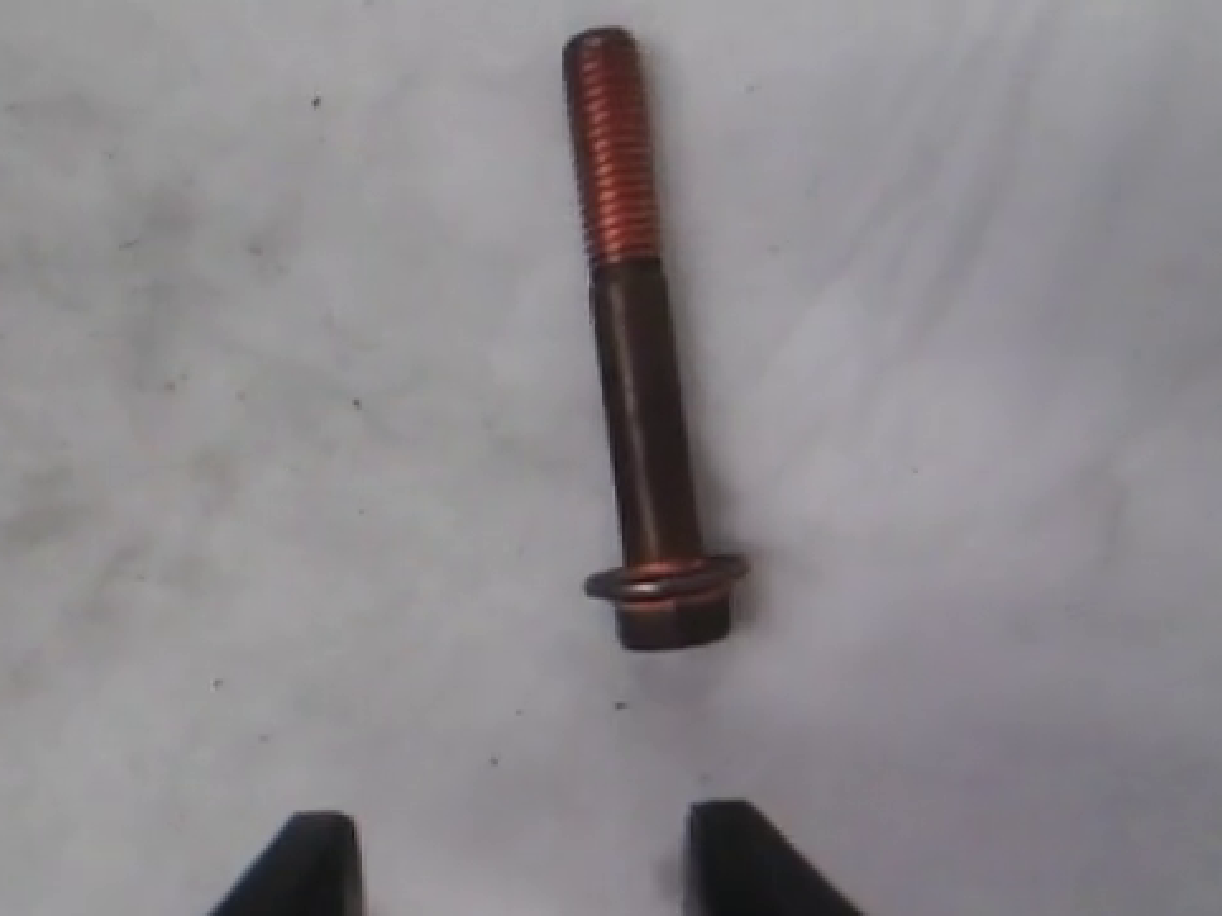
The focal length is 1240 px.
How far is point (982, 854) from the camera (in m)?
0.166
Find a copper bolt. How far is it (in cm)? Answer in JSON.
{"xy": [646, 358], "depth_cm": 15.4}
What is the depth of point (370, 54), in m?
0.161
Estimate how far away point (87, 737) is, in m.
0.185
